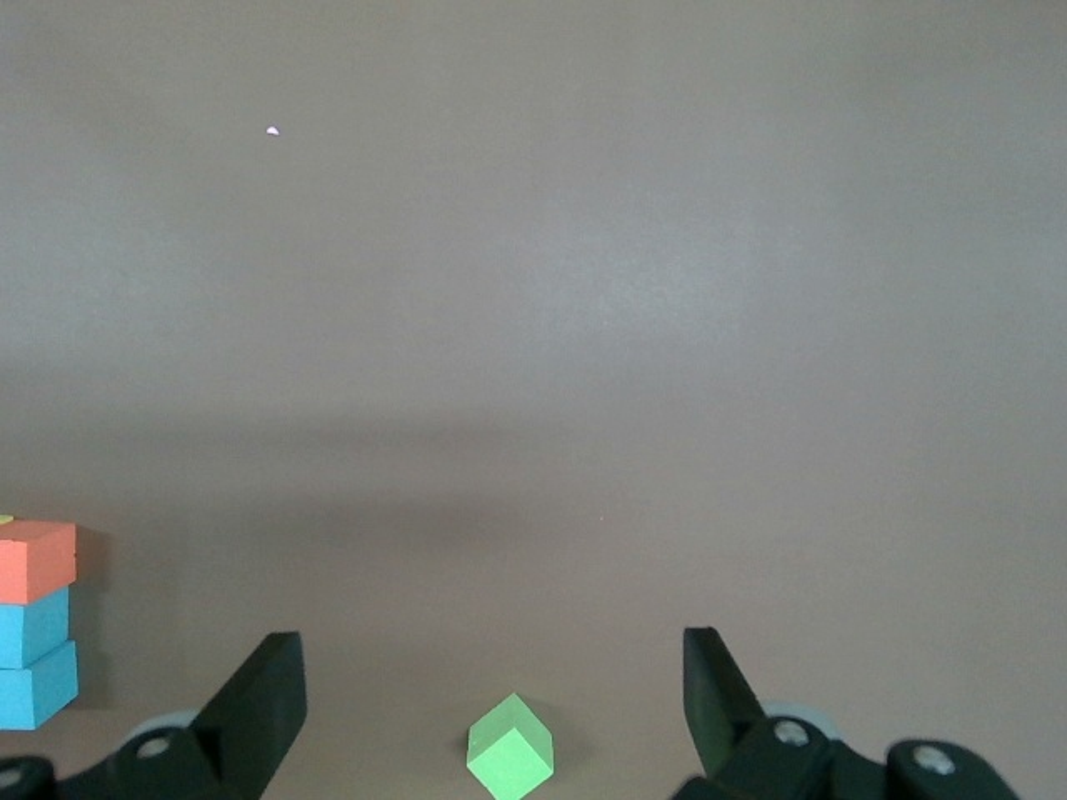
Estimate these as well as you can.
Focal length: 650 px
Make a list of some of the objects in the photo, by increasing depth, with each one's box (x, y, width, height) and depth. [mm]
orange cube: [0, 520, 77, 85]; 588 mm
blue cube: [0, 642, 78, 88]; 589 mm
green cube: [467, 693, 87, 107]; 598 mm

